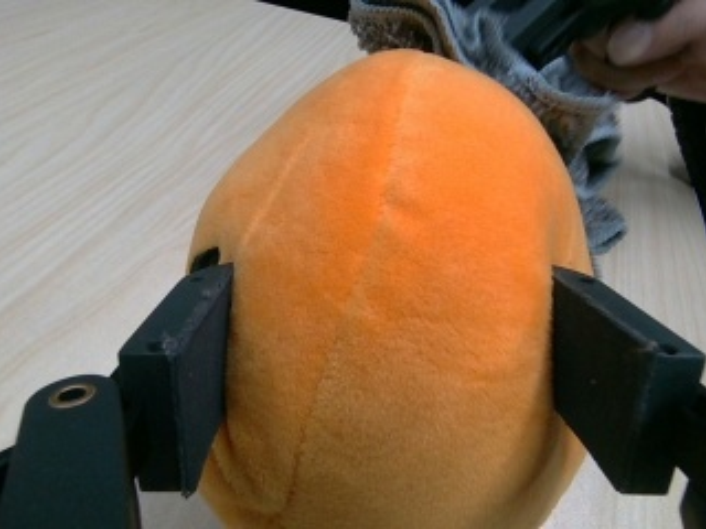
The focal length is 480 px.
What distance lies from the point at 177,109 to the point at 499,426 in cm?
29.7

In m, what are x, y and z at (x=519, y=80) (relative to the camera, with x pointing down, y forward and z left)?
(-0.061, 0.159, -0.055)

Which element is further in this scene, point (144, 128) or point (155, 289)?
point (144, 128)

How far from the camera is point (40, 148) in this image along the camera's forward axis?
26.3cm

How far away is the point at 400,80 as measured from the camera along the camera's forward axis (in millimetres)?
93

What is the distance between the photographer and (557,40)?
166 mm

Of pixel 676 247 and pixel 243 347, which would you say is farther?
pixel 676 247

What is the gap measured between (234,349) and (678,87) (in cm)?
26.2

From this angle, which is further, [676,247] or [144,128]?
[144,128]

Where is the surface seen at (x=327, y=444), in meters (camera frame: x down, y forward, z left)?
(0.028, 0.074, 0.004)

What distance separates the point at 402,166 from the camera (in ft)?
0.27

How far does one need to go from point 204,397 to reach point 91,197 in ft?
0.67

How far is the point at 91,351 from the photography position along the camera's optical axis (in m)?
0.18

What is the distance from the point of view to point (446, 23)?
0.525 ft

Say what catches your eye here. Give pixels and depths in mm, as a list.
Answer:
- orange plush toy (387, 287): 76 mm

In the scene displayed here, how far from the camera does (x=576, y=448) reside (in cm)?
9.7

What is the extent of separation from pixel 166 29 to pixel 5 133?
18.2cm

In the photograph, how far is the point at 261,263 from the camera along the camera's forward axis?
0.276 ft
